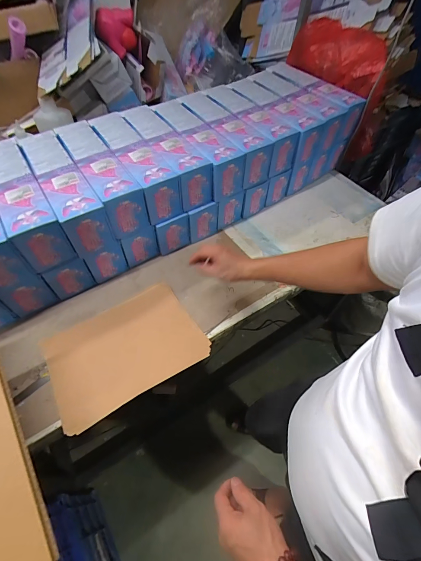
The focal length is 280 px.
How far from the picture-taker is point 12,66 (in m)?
0.850

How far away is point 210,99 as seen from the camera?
82.0cm

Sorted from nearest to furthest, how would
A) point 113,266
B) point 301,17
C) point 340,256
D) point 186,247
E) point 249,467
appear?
point 340,256 < point 113,266 < point 186,247 < point 301,17 < point 249,467

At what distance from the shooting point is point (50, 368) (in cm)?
58.3

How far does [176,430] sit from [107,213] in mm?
895

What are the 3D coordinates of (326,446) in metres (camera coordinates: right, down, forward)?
(0.122, 0.173, 0.296)

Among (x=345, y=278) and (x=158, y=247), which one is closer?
(x=345, y=278)

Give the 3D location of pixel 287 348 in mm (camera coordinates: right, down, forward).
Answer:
(366, 321, 1345)

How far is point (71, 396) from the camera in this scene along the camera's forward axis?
0.555 meters

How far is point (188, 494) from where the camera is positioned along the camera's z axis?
1042mm

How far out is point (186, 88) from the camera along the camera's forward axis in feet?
3.511

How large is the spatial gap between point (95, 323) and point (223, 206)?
17.04 inches

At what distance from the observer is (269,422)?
642mm

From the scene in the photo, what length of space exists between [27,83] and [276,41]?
87.5cm

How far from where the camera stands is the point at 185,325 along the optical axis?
0.620 meters

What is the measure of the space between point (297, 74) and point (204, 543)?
63.06 inches

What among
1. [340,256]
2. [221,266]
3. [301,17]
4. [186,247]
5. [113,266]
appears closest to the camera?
[340,256]

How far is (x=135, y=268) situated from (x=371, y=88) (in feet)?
2.822

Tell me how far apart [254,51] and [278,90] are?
1.326ft

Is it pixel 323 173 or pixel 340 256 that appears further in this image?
pixel 323 173

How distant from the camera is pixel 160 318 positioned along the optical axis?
2.043 feet

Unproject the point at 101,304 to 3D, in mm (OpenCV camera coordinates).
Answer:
(-258, 56, 671)

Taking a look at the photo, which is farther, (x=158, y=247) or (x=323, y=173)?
(x=323, y=173)
